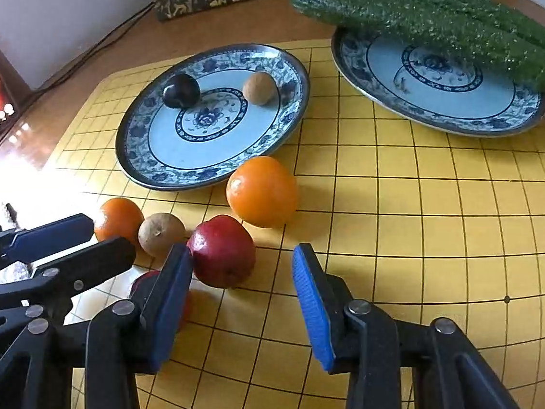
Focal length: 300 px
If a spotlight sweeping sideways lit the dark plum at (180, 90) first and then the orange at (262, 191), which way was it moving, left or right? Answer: Right
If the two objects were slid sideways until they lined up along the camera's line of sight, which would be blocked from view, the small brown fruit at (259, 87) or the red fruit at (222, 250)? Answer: The small brown fruit
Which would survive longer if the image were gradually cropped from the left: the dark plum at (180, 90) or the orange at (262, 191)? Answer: The orange
